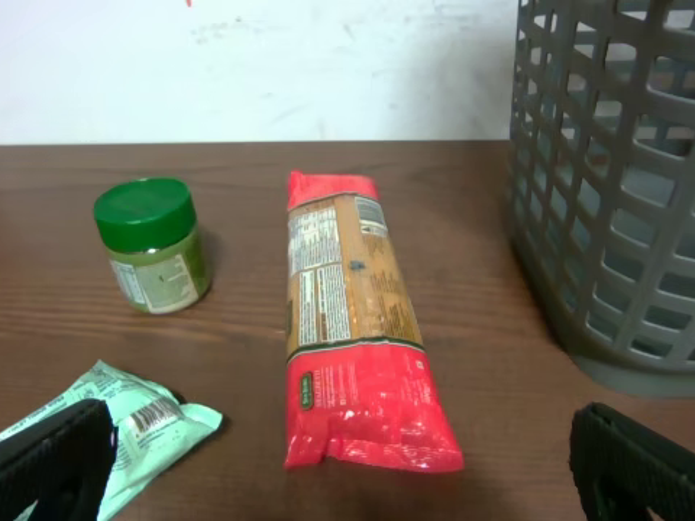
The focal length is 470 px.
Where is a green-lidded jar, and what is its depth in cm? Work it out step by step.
Position in the image: (145, 210)
Edges: (136, 181), (171, 311)
Apparent size = √((171 − 136)² + (311 − 181)²) = 135 px
Physical size ≈ 9.9 cm
Distance = focal length × physical size ÷ apparent size = 470 × 9.9 ÷ 135 = 34.5 cm
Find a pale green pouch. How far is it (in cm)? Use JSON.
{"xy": [161, 426], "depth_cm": 24.0}
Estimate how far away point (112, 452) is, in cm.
9.8
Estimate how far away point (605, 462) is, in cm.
8.2
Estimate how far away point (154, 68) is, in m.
0.57
